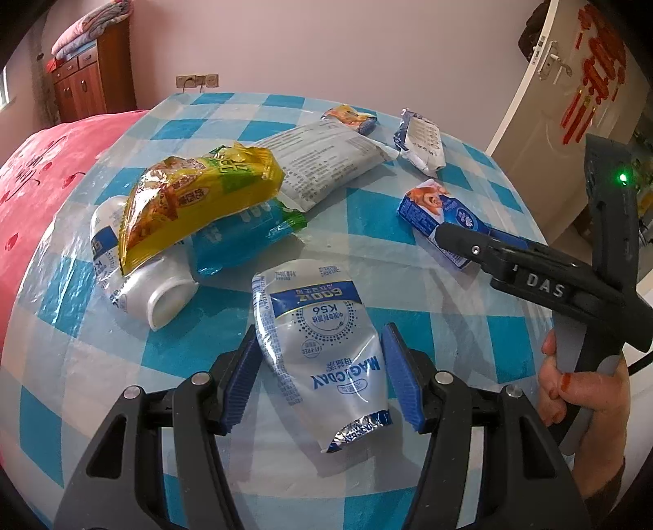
<question>Based on this photo, what's the distance between the spot at pixel x=172, y=202 and the spot at pixel x=471, y=138, in mm? Just the number.</question>
<answer>1558</answer>
<question>What distance separates the spot at pixel x=426, y=208 from the camera, in mm? Just the number.</question>
<answer>178</answer>
<question>I need to know which is nearer the camera, the spot at pixel x=190, y=120 or the spot at pixel x=353, y=209.</question>
<answer>spot at pixel x=353, y=209</answer>
<question>Compared with the spot at pixel x=471, y=138, is the spot at pixel x=172, y=202 closer to the camera? Reply YES or NO.</question>
<answer>YES</answer>
